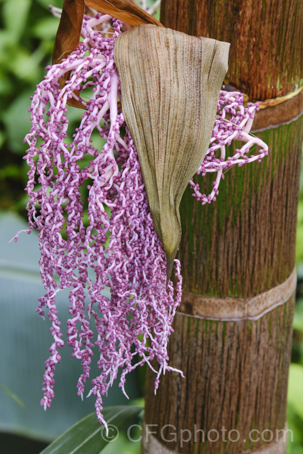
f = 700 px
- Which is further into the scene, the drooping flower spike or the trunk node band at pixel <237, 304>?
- the trunk node band
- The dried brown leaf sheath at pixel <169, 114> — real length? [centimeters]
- 24 centimeters
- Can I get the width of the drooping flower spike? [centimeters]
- 24 centimeters
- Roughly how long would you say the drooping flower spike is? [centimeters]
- 39 centimeters
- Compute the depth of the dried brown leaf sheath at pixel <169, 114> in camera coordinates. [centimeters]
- 67 centimeters
